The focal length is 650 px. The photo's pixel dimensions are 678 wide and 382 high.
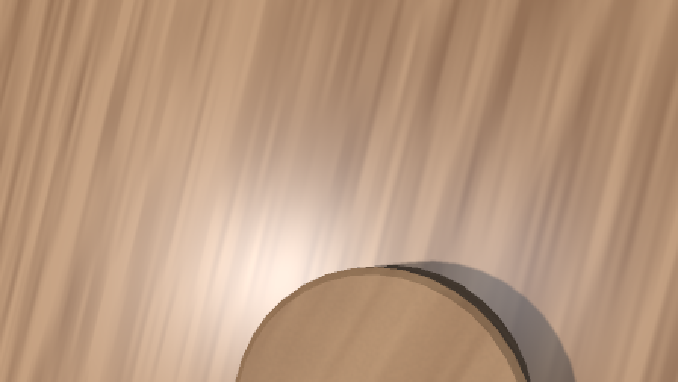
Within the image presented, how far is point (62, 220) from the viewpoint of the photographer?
163mm

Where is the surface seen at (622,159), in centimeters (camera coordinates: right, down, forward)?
(5.5, -0.6, 12.9)

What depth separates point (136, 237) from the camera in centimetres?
15.7

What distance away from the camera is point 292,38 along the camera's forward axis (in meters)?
0.150

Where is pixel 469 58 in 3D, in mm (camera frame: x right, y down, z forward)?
(27, -28, 139)

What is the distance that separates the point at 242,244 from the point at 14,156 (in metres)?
0.069

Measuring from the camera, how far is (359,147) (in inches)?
5.64

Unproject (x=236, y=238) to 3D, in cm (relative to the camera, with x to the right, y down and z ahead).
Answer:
(-2.4, 1.1, 14.9)

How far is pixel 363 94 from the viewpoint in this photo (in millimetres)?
144

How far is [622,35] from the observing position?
0.131 meters

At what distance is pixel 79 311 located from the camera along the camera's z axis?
0.159 m

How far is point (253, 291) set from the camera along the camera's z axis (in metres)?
0.147

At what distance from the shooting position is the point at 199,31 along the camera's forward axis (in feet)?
0.515
